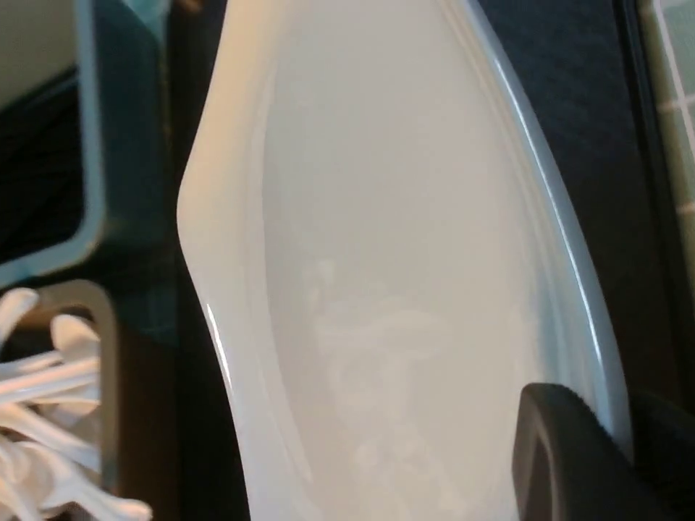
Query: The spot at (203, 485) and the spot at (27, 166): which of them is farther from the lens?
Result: The spot at (27, 166).
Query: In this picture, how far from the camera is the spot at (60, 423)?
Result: About 398 millimetres.
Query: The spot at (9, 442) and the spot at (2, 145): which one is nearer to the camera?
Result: The spot at (9, 442).
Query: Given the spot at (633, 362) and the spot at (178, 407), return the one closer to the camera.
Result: The spot at (633, 362).
